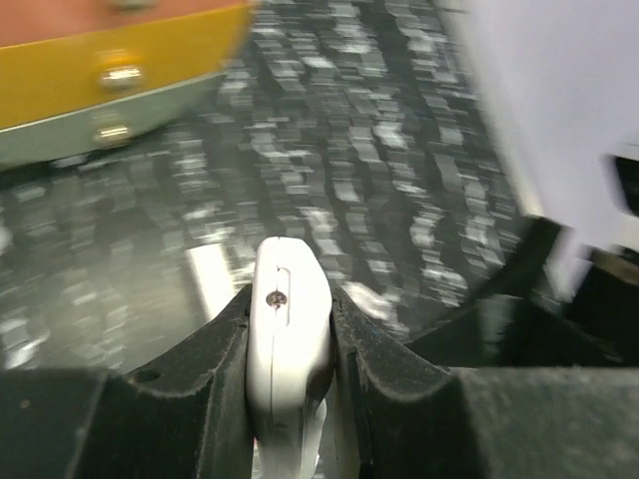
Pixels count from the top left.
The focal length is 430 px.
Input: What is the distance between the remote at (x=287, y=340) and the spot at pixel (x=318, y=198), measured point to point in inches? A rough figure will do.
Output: 17 inches
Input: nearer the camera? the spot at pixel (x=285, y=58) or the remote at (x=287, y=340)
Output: the remote at (x=287, y=340)
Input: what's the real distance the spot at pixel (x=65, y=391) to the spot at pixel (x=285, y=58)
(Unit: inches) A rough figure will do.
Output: 23 inches
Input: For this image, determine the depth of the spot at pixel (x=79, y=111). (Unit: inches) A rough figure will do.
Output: 12 inches
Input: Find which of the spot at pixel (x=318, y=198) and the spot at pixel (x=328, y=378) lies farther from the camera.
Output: the spot at pixel (x=318, y=198)
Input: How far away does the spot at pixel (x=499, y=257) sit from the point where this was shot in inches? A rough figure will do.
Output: 26 inches
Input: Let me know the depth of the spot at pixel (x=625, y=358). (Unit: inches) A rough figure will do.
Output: 9 inches
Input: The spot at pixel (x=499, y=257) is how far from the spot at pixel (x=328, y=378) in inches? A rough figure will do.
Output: 24 inches
